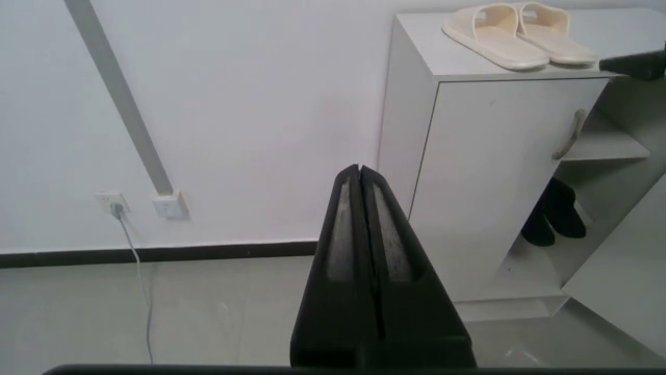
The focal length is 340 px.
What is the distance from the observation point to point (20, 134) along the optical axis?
2.175 ft

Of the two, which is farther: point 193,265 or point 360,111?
point 193,265

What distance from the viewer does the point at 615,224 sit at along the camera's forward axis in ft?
2.05

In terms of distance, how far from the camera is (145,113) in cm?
65.3

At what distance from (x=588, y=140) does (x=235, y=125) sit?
659mm

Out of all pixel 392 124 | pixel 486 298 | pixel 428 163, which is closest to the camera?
pixel 428 163

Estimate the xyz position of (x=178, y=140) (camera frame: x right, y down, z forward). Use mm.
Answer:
(-310, -107, 698)

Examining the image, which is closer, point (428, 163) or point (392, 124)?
point (428, 163)

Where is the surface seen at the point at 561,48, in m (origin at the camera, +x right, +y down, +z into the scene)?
(0.284, -0.175, 0.404)

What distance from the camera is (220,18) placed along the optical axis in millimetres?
554

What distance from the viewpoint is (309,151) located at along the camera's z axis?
0.74 metres

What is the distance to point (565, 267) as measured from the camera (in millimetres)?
761

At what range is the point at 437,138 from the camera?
1.442 ft

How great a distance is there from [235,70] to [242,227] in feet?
1.38

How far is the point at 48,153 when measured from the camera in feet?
2.28

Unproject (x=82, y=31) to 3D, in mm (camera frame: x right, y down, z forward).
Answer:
(-401, -262, 546)

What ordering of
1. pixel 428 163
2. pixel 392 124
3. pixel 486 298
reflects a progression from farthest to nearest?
pixel 486 298 → pixel 392 124 → pixel 428 163

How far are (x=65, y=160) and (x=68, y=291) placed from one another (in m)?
0.40

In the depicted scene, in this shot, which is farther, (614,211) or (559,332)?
(559,332)

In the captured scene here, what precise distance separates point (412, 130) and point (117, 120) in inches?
22.10

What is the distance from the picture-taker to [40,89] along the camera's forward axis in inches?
23.86

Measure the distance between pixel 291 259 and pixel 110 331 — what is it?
1.569ft

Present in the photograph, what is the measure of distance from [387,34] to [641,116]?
46.5 centimetres
